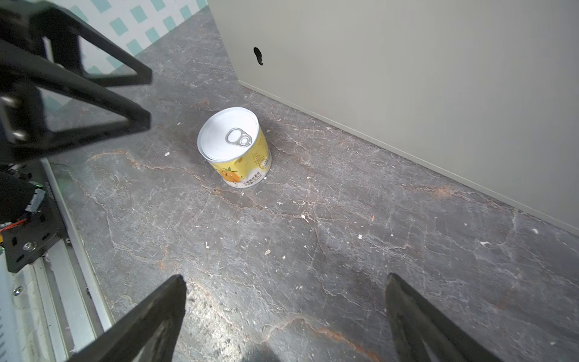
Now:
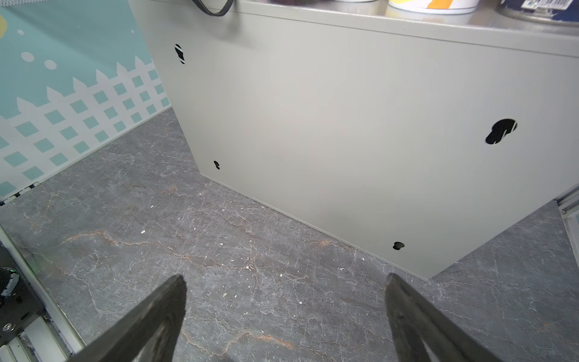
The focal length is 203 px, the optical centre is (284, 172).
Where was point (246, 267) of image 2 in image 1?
[301, 216]
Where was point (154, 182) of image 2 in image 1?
[183, 95]
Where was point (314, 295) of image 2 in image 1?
[426, 282]
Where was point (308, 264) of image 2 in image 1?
[413, 226]
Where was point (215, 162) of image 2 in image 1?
[256, 50]
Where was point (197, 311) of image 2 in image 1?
[227, 268]
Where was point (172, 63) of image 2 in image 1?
out of view
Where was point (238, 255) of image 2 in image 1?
[290, 196]
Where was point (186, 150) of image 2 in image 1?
[222, 54]
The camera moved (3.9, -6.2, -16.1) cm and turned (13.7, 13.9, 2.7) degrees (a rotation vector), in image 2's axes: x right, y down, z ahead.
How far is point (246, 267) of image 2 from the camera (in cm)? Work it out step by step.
Match in image 1: (301, 216)
Lens distortion: small, but non-square pixels can throw off triangulation
Estimated depth ≈ 37.9 cm
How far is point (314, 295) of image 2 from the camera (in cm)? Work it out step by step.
Match in image 1: (426, 282)
Lens distortion: small, but non-square pixels can throw off triangulation
Estimated depth ≈ 34.8 cm
